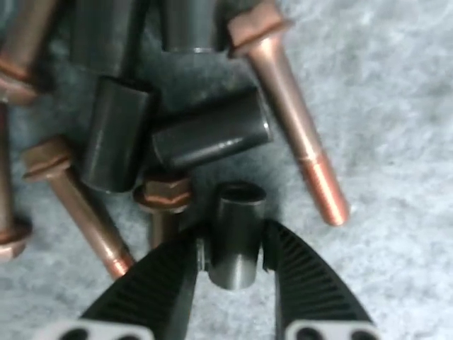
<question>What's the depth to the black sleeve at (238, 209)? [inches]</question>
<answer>4.4 inches.</answer>
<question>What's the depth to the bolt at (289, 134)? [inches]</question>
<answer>4.5 inches.</answer>
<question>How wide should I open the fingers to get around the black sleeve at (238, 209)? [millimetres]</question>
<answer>21 millimetres.</answer>
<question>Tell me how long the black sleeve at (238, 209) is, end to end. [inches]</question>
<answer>1.6 inches.</answer>
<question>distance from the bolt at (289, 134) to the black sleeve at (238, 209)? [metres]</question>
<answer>0.033 metres.</answer>
